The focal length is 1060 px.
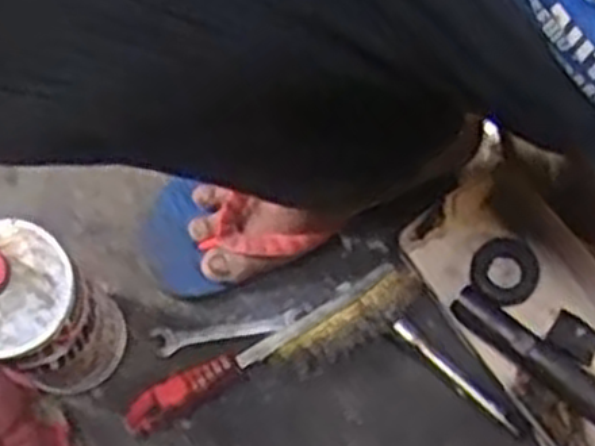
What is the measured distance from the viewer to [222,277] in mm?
800

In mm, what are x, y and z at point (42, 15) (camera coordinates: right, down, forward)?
(-103, -84, 438)

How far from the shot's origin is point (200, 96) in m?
0.48

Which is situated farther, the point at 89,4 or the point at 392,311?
the point at 392,311

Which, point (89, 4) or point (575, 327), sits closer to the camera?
point (89, 4)

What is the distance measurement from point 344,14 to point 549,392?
0.39 meters

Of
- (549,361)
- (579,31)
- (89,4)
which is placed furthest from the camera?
(549,361)

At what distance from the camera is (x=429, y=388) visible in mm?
793

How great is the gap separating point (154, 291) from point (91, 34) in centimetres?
39.7

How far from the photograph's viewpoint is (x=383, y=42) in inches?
19.09

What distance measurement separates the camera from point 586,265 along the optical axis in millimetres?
806

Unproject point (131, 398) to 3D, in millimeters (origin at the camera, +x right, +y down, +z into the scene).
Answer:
(-125, 132, 801)

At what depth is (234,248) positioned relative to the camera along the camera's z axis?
2.619ft

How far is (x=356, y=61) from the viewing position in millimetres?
487

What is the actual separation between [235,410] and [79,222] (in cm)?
19.2

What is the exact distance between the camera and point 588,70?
42.0 centimetres

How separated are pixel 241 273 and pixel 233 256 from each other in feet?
0.05

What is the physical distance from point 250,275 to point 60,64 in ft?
1.26

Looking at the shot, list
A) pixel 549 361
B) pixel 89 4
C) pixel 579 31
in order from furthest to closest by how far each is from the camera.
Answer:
pixel 549 361 > pixel 89 4 > pixel 579 31

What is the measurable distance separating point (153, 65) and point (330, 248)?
384mm

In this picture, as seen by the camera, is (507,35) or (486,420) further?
(486,420)

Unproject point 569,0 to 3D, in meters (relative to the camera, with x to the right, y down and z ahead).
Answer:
(0.102, -0.083, 0.399)

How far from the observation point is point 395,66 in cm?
49.0
